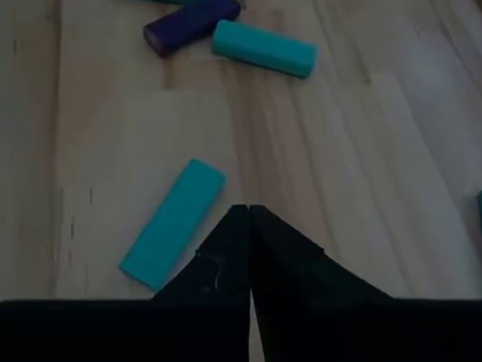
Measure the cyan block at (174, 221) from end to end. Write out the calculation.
Physical size ≈ 7.5 cm
Edges: (139, 279), (208, 165)
Apparent size = sqrt((208 - 139)^2 + (279 - 165)^2) = 133 px
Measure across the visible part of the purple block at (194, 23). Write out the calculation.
Physical size ≈ 2.7 cm
Edges: (185, 5), (201, 37)
Apparent size = sqrt((201 - 185)^2 + (37 - 5)^2) = 36 px
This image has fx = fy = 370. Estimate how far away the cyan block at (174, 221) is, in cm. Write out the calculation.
Distance = focal length * physical size / apparent size = 370 * 7.5 / 133 = 20.9 cm
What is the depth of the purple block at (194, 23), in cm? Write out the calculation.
Distance = focal length * physical size / apparent size = 370 * 2.7 / 36 = 27.8 cm
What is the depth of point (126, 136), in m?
0.241
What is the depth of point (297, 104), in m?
0.268
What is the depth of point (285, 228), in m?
0.087
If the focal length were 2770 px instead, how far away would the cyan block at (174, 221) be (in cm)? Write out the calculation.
Distance = focal length * physical size / apparent size = 2770 * 7.5 / 133 = 156.2 cm
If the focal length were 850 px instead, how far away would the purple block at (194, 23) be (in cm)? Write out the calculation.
Distance = focal length * physical size / apparent size = 850 * 2.7 / 36 = 63.8 cm
